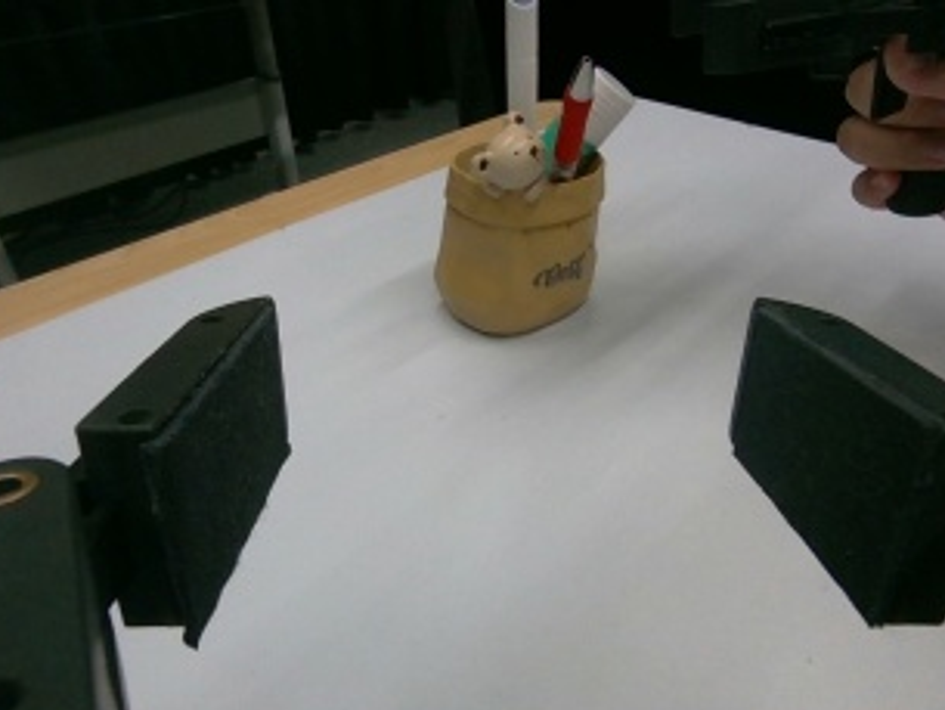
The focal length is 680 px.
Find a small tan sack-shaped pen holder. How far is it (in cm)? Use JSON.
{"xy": [515, 255], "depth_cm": 31.5}
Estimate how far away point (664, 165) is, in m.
0.521
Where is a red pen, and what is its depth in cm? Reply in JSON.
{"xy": [577, 103], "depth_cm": 26.2}
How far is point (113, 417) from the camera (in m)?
0.074
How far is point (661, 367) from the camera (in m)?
0.322
